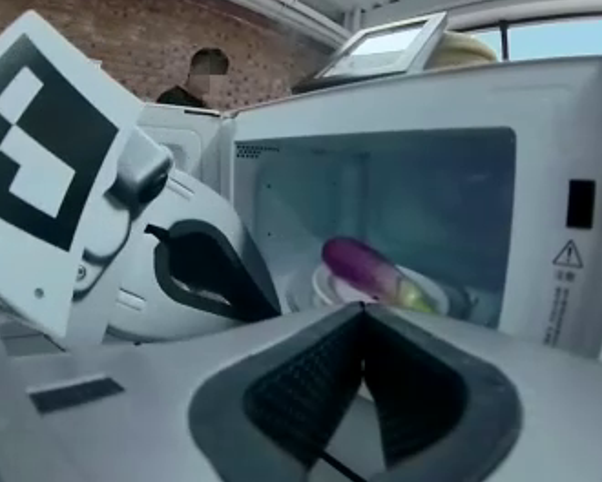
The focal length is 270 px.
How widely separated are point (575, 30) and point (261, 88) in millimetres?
3082

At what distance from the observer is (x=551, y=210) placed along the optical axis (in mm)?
90

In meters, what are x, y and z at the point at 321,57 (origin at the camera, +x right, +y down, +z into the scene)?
(0.167, -2.142, 2.778)

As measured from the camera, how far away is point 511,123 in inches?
3.67

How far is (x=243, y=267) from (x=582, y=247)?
185mm

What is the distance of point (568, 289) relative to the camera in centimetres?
9.1

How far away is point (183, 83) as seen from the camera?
1991mm

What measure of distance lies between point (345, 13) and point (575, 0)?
8.050 ft

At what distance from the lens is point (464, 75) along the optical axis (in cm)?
10.3

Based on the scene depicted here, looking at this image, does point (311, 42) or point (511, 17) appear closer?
point (511, 17)

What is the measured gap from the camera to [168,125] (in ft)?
0.838

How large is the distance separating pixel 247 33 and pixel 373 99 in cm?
277.5

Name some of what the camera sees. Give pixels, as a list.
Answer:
- eggplant (362, 265)

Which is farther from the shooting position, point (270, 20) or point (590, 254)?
point (270, 20)

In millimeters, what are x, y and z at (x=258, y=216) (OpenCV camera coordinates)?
(-53, -29, 343)

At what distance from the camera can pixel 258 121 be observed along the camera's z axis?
0.249m

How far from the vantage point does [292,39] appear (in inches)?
97.15

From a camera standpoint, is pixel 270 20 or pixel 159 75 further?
pixel 270 20
